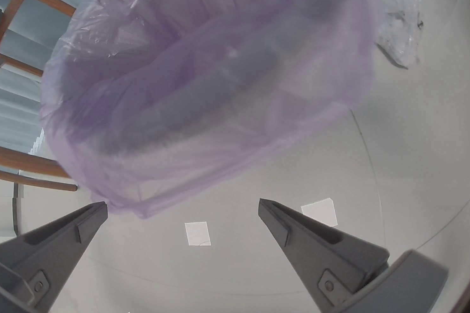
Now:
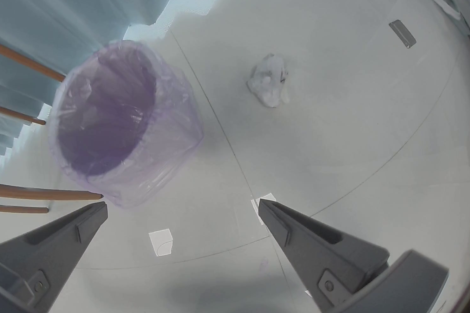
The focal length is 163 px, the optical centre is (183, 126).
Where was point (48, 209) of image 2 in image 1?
[77, 187]
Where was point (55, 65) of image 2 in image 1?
hidden
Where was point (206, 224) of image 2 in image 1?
hidden
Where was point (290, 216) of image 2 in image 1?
on the gripper
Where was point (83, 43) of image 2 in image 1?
out of view
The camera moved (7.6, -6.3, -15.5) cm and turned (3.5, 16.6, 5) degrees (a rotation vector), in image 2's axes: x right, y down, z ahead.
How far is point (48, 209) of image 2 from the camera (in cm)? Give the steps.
In image 1: (77, 187)
Lens distortion: too large to triangulate
Depth by eye ≈ 54.5 cm
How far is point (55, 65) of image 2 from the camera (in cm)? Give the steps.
In image 1: hidden, so can't triangulate
Depth by eye ≈ 49.4 cm
